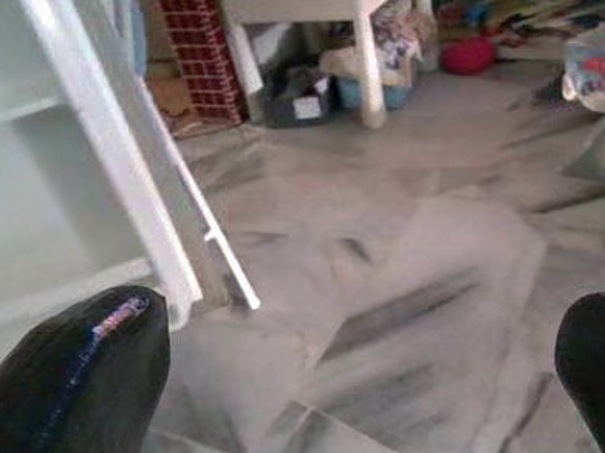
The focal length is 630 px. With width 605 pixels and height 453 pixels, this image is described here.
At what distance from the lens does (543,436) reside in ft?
3.04

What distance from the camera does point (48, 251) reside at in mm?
834

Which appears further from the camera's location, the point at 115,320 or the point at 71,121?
the point at 71,121

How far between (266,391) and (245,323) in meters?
0.20

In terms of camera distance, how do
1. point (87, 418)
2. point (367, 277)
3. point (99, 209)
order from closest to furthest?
1. point (87, 418)
2. point (99, 209)
3. point (367, 277)

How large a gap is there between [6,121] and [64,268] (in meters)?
0.21

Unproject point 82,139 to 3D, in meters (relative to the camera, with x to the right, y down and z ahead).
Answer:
(-0.250, -0.097, 0.743)

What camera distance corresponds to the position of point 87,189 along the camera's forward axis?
78.5 centimetres

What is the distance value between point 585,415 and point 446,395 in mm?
985

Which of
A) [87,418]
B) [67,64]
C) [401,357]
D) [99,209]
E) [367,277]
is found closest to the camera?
[87,418]

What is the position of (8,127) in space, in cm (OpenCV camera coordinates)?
(-32.8, -10.9, 73.3)

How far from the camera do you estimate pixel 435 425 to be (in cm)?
98.2

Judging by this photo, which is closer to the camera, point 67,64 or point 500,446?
point 67,64

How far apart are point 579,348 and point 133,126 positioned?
2.426 feet

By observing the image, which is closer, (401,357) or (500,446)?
(500,446)

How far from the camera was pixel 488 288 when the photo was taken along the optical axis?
3.976 ft

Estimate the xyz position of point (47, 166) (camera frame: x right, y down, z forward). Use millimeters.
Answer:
(-302, -70, 770)

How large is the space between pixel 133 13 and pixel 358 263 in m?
0.65

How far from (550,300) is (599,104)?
44.8 cm

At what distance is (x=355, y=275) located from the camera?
1330 millimetres

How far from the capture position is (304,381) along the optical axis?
1120 millimetres

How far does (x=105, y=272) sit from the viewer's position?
0.84 metres

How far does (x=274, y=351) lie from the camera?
1.20 meters
